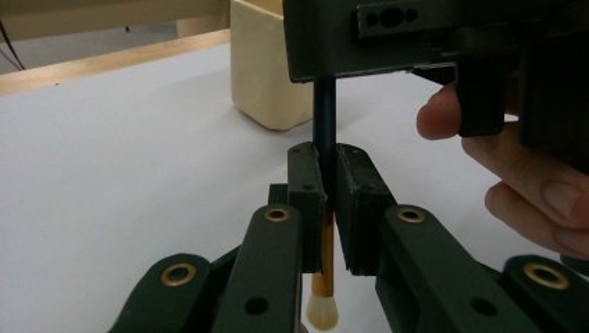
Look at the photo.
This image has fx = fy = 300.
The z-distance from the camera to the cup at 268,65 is 25.8 cm.
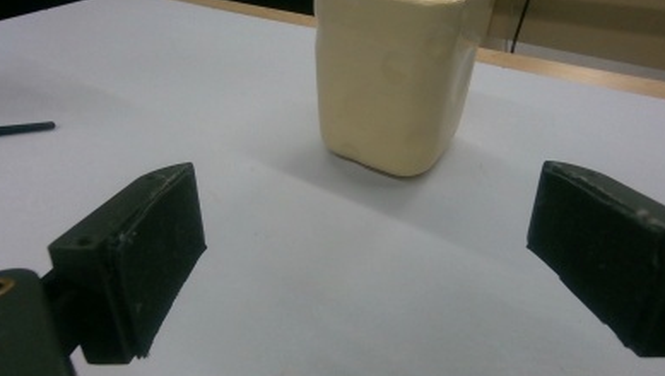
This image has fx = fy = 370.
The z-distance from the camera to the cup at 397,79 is 19.7 cm.
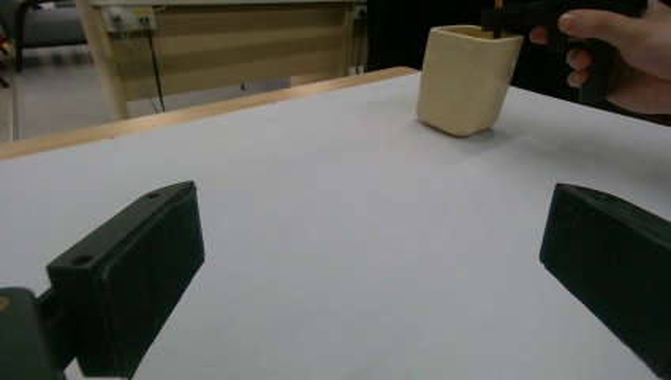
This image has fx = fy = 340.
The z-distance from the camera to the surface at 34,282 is 20.3 cm.
